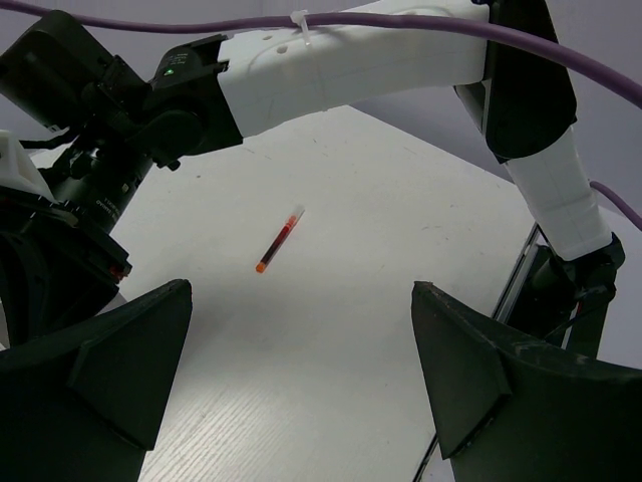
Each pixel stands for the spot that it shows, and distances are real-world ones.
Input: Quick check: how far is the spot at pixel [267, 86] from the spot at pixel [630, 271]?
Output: ~65.6 centimetres
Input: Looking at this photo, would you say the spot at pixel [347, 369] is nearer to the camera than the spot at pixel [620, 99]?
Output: yes
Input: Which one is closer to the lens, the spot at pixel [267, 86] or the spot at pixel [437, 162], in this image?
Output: the spot at pixel [267, 86]
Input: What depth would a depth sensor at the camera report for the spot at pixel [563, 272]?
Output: ~48.3 centimetres
